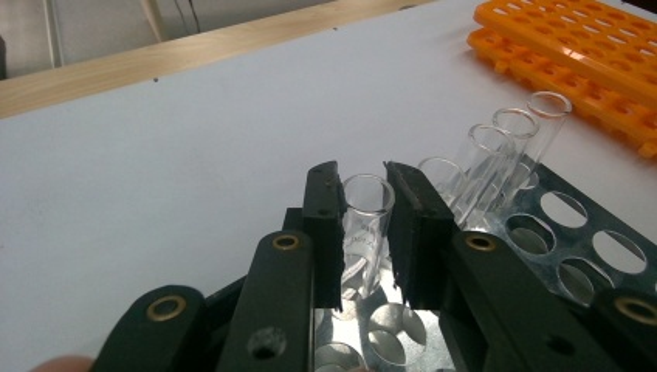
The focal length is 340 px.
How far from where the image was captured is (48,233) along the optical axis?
20.6cm

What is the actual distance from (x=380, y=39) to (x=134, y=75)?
0.266 m

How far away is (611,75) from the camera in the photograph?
259 mm

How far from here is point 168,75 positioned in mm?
317

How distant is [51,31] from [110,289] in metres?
2.181

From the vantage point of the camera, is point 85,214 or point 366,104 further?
point 366,104

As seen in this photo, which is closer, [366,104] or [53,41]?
[366,104]

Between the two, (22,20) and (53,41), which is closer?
(53,41)

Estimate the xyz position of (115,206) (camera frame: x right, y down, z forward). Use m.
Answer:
(-0.141, 0.014, 0.221)

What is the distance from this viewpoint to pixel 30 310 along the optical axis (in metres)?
0.177

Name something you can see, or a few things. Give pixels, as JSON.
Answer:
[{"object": "clear glass test tube", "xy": [366, 213]}]

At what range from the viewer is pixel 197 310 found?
0.191ft

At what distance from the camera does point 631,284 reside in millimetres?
119

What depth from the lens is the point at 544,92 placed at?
0.967 feet

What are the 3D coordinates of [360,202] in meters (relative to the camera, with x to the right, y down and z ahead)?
(0.009, 0.005, 0.098)

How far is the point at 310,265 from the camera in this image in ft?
0.217

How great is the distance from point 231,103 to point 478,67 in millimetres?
249

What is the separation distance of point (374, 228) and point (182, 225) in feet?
0.535
